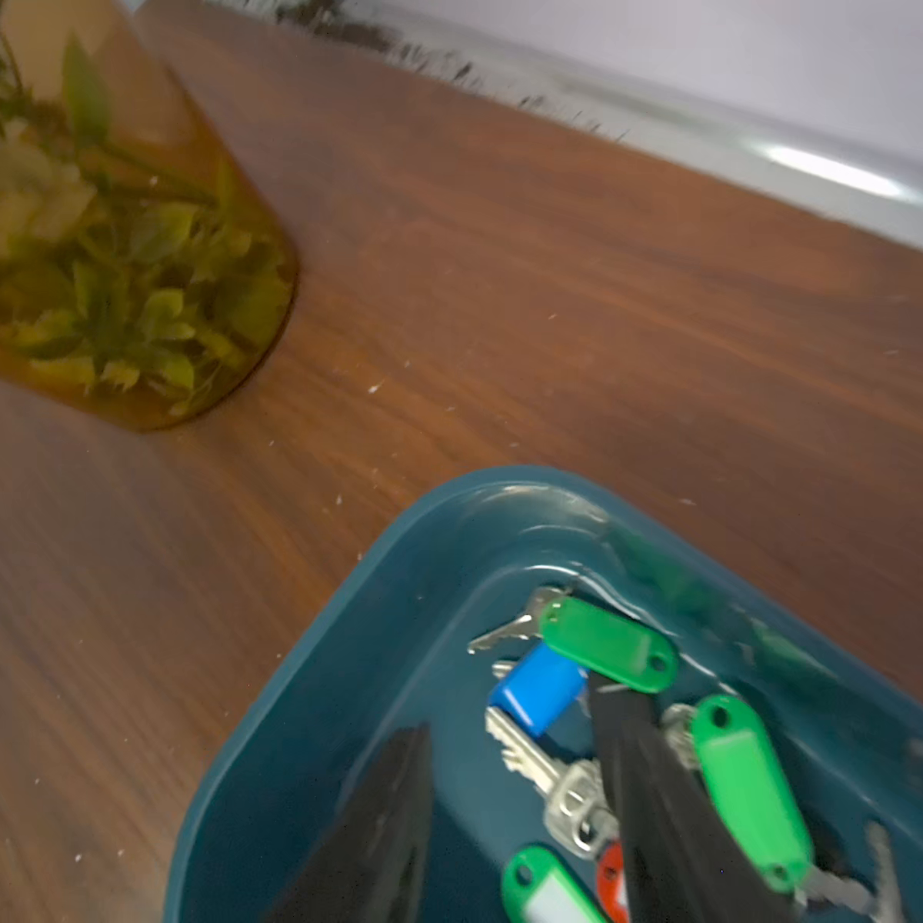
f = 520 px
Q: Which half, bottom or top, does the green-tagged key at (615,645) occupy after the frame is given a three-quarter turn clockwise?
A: top
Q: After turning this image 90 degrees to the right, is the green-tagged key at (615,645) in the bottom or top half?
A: bottom
